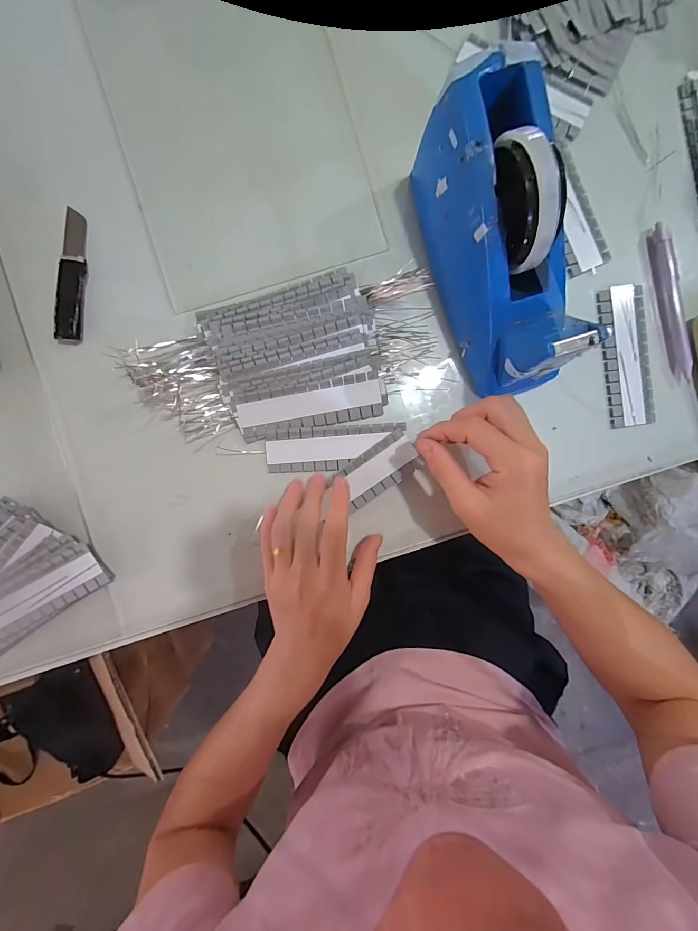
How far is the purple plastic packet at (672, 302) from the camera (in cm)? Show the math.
Opposite edges: (655, 223), (684, 379)
True span ~ 14.2 cm
Span in pixels = sqrt((684 - 655)**2 + (379 - 223)**2) = 159 px
Focal length ~ 390 px
Distance = focal length * true span / span in pixels = 390 * 14.2 / 159 = 34.8 cm
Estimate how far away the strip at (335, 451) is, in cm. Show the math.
Opposite edges: (265, 460), (405, 433)
True span ~ 12.8 cm
Span in pixels = sqrt((405 - 265)**2 + (460 - 433)**2) = 143 px
Distance = focal length * true span / span in pixels = 390 * 12.8 / 143 = 34.9 cm
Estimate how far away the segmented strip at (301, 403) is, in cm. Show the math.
Opposite edges: (236, 421), (384, 389)
True span ~ 13.4 cm
Span in pixels = sqrt((384 - 236)**2 + (421 - 389)**2) = 151 px
Distance = focal length * true span / span in pixels = 390 * 13.4 / 151 = 34.6 cm
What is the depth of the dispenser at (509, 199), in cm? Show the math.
Opposite edges: (458, 62), (538, 386)
True span ~ 25.2 cm
Span in pixels = sqrt((538 - 458)**2 + (386 - 62)**2) = 334 px
Distance = focal length * true span / span in pixels = 390 * 25.2 / 334 = 29.4 cm
